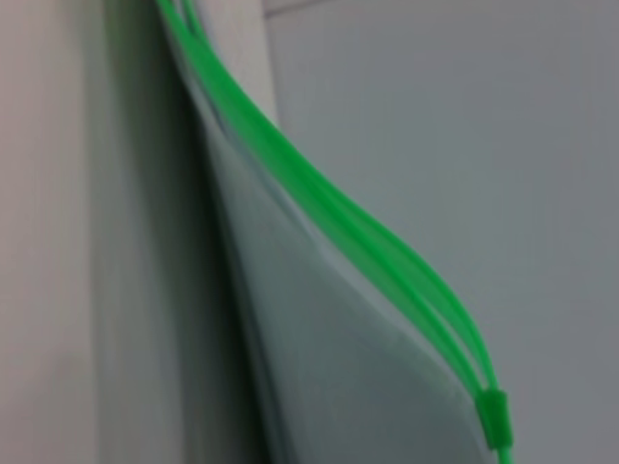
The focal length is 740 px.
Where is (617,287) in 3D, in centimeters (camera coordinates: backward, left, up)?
(-39.9, -16.8, -3.0)

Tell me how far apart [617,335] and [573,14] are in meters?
0.194

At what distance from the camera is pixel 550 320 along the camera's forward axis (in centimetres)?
40.6

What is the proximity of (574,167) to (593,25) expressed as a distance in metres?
0.089

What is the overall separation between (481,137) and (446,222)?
5.8cm

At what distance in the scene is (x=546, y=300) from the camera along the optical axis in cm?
40.9

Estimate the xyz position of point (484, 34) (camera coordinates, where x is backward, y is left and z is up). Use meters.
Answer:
(-0.460, -0.109, 0.123)

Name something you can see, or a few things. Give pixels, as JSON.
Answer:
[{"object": "zipper", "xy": [310, 198]}, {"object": "small green slider", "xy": [495, 416]}]

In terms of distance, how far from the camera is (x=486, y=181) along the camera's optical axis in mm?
438

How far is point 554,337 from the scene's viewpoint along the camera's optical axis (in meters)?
0.403

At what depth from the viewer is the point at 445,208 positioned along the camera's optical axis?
0.442 metres

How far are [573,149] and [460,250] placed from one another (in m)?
0.088

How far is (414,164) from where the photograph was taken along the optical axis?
45.4 cm

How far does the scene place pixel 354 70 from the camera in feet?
1.578

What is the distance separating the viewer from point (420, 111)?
1.516 ft
